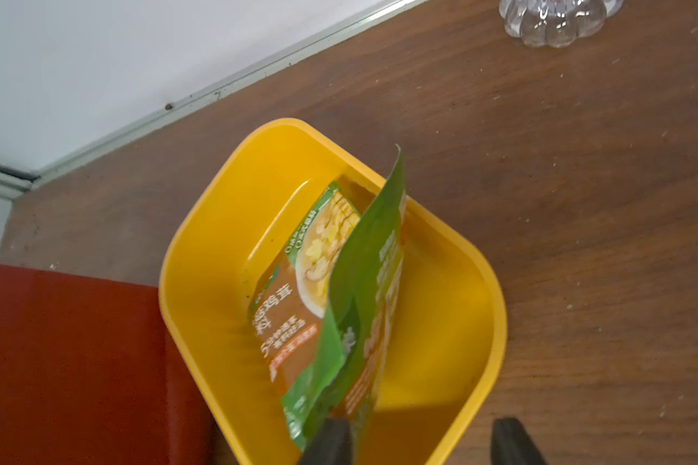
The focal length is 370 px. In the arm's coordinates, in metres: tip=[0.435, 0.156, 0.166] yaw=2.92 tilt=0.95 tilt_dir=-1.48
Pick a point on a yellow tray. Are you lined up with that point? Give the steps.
Yellow tray: at (448, 331)
Where the gripper would land if lowered vertically: (477, 414)
Error right in the image ≈ -0.029 m
Error up in the image ≈ 0.044 m
Image right, in the arm's axes = (cos(yaw), sin(yaw)) = (cos(2.92), sin(2.92)) = (-0.976, 0.220)
Image up, in the arm's axes = (-sin(yaw), cos(yaw)) = (-0.220, -0.976)
Move = error right × image right + error up × image up = -0.029 × (-0.976, 0.220) + 0.044 × (-0.220, -0.976) = (0.019, -0.049) m
New position = tip + move = (0.435, 0.156) + (0.019, -0.049) = (0.454, 0.107) m
Length of the move = √(0.019² + (-0.049)²) = 0.053 m
Lined up (within 0.02 m)? 0.053 ≥ 0.02, so no
